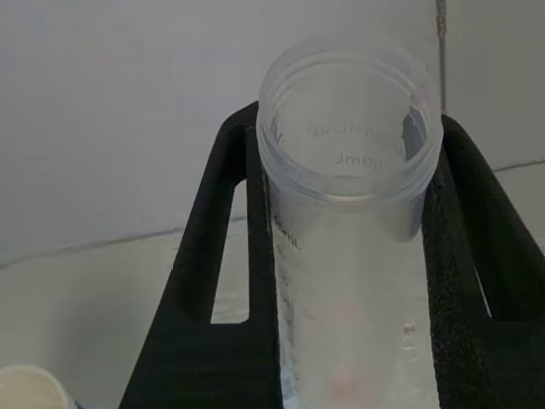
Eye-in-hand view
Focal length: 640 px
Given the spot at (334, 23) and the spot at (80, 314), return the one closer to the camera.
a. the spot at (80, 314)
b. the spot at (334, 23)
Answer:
b.
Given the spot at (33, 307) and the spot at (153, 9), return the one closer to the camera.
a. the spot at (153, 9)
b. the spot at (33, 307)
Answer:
a.
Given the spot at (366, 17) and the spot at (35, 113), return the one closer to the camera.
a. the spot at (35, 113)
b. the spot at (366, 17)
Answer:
b.
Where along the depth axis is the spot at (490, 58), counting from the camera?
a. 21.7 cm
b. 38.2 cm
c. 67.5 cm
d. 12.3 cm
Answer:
b.
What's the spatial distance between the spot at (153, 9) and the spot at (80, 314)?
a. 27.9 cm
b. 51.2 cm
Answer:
a.
